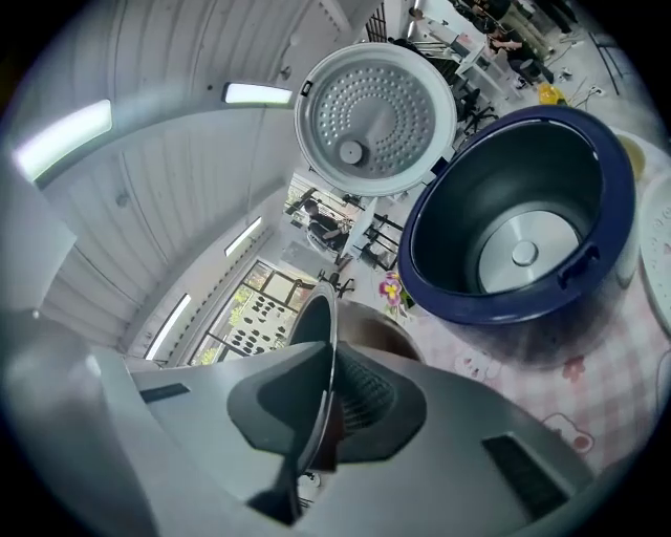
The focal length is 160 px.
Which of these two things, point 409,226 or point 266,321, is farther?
point 266,321

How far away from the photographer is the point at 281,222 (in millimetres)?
4854

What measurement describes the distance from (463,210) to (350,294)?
3.111m

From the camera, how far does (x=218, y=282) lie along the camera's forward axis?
11.990 ft

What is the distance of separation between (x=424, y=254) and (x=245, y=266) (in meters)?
4.901

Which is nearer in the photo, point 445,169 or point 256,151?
point 445,169

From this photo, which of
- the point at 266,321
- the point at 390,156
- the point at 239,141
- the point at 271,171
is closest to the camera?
the point at 390,156

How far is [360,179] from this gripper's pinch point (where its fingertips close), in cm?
27.9

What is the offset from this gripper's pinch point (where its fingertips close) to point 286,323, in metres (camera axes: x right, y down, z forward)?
(-1.369, 1.569, 4.153)

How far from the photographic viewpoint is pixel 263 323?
4.056 meters

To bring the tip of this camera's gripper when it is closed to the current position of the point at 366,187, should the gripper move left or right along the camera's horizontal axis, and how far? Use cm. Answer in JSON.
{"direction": "right", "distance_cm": 6.6}

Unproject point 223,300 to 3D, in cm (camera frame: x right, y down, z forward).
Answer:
(-297.2, 90.1, 366.9)

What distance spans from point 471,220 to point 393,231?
2.661 m

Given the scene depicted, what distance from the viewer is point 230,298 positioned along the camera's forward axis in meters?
3.875

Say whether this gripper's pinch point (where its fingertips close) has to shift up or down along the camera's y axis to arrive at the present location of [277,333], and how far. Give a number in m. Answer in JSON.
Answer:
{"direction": "down", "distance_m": 1.805}

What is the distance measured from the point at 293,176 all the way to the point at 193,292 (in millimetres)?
3905

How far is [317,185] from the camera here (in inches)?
161.75

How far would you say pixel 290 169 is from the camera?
12.966ft

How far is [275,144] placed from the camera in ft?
8.385

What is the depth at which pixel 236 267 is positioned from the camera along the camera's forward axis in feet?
13.442

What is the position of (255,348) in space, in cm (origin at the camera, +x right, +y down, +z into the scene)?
(-215.0, 221.4, 371.9)

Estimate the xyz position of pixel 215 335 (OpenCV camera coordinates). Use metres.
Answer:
(-3.119, 1.784, 3.350)

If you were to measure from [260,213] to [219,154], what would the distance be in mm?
2123

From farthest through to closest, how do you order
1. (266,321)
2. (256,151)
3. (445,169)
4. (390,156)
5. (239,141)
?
(266,321) > (256,151) > (239,141) > (390,156) > (445,169)

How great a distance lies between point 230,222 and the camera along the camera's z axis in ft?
8.935

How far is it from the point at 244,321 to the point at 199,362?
5.334 ft

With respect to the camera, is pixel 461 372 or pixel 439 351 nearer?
pixel 461 372
